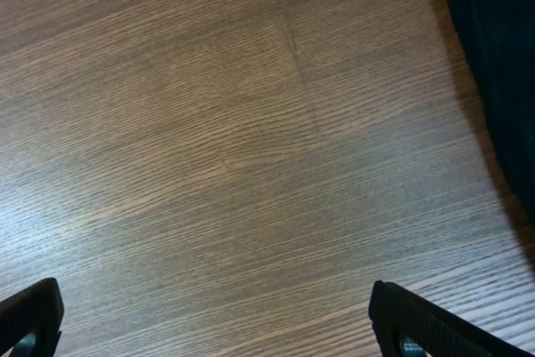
[request] Does the TCP fall short of the black cloth at column 513, row 99 after 30 centimetres along its heading? True or false?
[reply] false
[request] The black cloth at column 513, row 99 - right of the hand or not? True or false?
[reply] true
